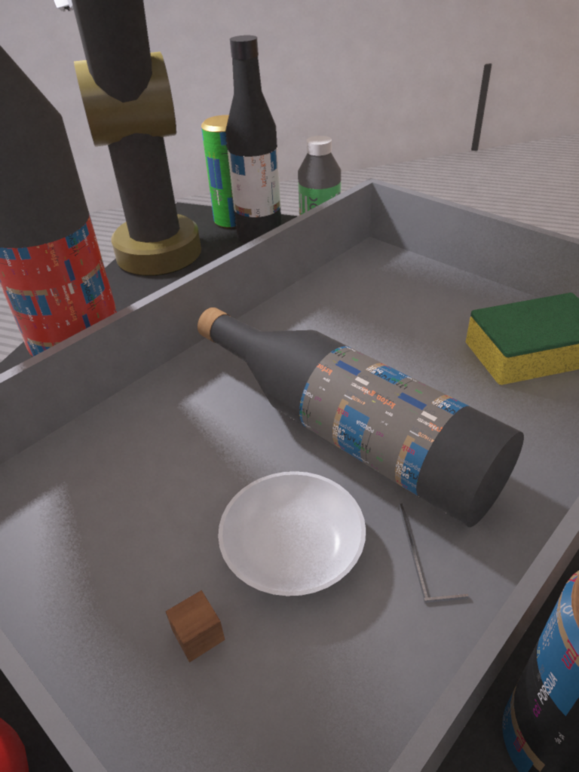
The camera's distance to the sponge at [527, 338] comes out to 534 mm.
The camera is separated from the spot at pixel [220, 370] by 579 mm.
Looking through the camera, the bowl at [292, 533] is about 430 mm away.
